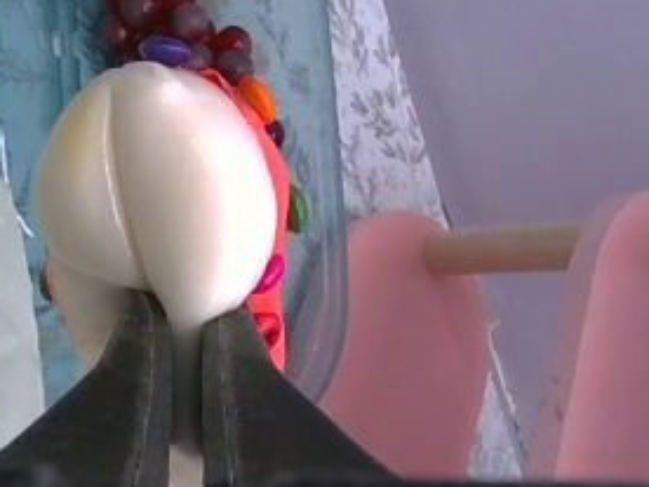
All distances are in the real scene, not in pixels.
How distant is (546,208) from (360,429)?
8.80 inches

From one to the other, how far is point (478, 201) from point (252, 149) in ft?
1.954

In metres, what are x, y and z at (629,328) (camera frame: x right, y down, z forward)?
(0.147, 0.040, 0.477)

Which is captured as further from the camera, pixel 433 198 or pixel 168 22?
pixel 433 198

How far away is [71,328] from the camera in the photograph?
140 millimetres

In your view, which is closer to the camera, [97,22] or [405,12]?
[97,22]

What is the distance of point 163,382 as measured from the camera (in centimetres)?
10.3

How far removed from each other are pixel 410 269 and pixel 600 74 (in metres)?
0.178

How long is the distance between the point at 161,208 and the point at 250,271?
0.016 m

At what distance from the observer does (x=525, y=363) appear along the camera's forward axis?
29.88 inches

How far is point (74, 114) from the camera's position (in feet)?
0.428

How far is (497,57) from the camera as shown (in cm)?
66.0

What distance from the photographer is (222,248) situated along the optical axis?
0.414 ft

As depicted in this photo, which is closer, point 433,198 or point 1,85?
point 1,85

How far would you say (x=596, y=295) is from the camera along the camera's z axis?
456 millimetres

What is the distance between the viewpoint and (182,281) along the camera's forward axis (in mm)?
126

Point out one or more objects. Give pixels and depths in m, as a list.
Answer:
- small cream-and-red sprinkled treat (154, 194): 0.125 m

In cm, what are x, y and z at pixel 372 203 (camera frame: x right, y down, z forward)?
(3.2, -2.8, 64.6)
